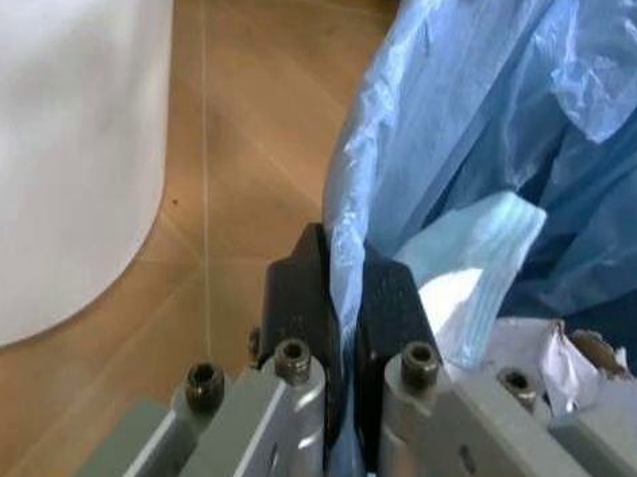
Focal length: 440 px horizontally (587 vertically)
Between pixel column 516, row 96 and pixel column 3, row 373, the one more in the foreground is pixel column 516, row 96.
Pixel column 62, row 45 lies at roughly 10.2in from the camera.
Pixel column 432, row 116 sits 7.2in from the camera.
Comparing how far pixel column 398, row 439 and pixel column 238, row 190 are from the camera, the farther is pixel column 238, row 190.
